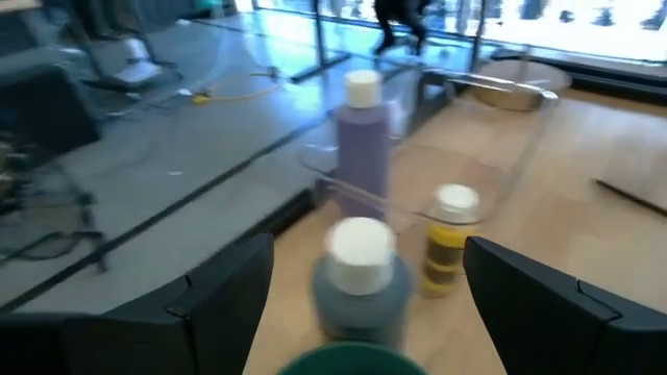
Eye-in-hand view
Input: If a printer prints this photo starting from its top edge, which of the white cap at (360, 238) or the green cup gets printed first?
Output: The white cap
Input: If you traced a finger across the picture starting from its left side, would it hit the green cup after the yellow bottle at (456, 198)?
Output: No
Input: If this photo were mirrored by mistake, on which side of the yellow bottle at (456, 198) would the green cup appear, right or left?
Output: Right
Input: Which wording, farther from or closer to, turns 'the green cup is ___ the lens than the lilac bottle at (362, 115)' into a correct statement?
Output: Closer to
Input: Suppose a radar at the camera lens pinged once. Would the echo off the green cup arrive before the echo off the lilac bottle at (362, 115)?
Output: Yes
